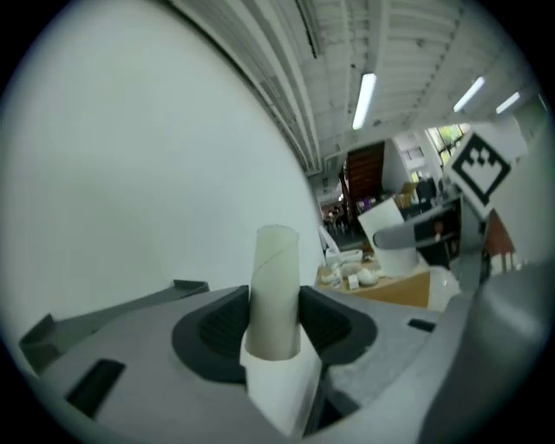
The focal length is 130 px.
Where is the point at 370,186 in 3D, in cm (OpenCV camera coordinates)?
(330.0, -125.3, 398.9)

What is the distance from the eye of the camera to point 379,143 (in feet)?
9.805

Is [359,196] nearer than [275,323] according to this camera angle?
No

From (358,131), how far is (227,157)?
3506mm

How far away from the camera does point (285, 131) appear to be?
192.0cm

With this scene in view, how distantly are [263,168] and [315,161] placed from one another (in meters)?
2.947

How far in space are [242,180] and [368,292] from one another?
0.906m

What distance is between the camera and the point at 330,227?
7.002m

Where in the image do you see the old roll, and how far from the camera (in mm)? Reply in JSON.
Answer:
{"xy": [275, 290], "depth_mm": 102}

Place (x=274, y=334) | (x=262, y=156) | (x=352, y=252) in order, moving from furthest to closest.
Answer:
(x=352, y=252)
(x=262, y=156)
(x=274, y=334)

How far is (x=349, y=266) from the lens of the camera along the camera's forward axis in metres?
0.936

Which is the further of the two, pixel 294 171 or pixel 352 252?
pixel 352 252

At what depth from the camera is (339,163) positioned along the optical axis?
387.2 cm

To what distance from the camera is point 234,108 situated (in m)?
0.527

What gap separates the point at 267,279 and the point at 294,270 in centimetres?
2.5

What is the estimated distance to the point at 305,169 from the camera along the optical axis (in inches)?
137.25

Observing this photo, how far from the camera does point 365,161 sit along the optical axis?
3465 mm

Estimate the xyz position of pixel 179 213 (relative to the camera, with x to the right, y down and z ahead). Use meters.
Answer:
(-0.173, -0.013, 0.198)
